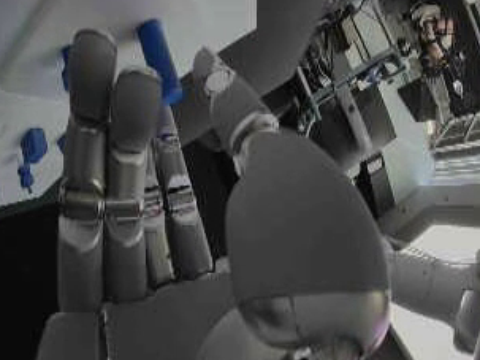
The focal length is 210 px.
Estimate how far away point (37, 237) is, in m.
0.605
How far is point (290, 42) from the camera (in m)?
0.310
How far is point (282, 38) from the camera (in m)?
0.282
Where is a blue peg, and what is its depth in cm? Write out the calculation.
Pixel: (157, 57)
Opposite edges: (146, 21), (173, 103)
Span in the image = sqrt((173 - 146)^2 + (103 - 21)^2) = 86 px
Real span ≈ 4.7 cm
Depth = focal length * real span / span in the image = 210 * 4.7 / 86 = 11.5 cm
